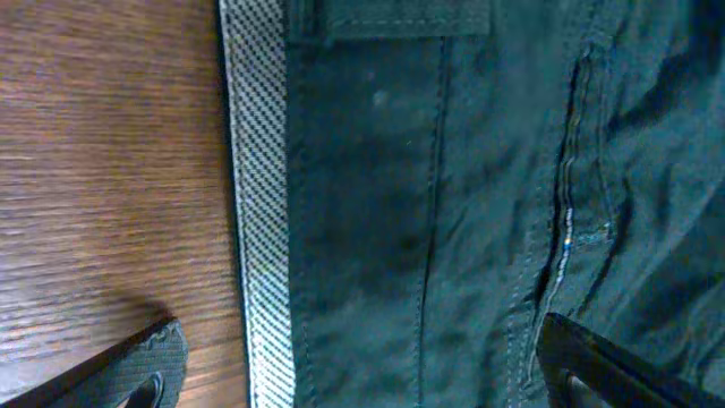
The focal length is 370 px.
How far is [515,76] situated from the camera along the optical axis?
136mm

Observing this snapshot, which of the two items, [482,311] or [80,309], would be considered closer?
[80,309]

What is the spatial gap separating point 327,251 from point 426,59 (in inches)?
2.65

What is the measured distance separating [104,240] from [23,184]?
20 millimetres

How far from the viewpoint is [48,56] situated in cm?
7.8

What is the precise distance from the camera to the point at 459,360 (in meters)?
0.151

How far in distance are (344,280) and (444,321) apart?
49mm

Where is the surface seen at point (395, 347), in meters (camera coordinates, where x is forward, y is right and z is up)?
(0.133, 0.011, -0.051)

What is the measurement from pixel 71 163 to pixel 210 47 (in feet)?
0.137

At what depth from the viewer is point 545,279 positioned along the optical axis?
165 millimetres

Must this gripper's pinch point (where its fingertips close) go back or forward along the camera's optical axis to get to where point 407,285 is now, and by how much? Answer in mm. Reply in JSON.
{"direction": "forward", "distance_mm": 35}

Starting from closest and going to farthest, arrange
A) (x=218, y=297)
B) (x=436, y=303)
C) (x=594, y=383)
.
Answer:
(x=594, y=383), (x=218, y=297), (x=436, y=303)

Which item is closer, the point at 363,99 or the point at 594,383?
the point at 594,383

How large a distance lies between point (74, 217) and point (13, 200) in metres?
0.011

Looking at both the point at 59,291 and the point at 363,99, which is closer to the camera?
the point at 59,291

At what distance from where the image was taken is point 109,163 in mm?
87

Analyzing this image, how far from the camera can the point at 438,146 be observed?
0.411 ft

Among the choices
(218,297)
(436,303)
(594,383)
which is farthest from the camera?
(436,303)

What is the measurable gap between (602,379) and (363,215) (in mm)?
73

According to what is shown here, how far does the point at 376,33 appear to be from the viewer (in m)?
0.107

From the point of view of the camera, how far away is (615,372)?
0.219 ft

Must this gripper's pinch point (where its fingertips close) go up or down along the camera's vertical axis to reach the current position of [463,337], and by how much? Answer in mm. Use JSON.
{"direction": "down", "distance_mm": 20}

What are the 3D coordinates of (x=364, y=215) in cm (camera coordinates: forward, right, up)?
(11.9, 0.0, -0.4)

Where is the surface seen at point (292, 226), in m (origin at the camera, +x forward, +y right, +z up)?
(0.108, -0.021, -0.006)

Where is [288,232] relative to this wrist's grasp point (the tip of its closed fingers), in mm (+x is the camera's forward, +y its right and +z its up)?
(12, -21, 26)

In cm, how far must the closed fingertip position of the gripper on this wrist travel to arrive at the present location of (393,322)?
3.7

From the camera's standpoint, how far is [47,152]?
0.080 meters
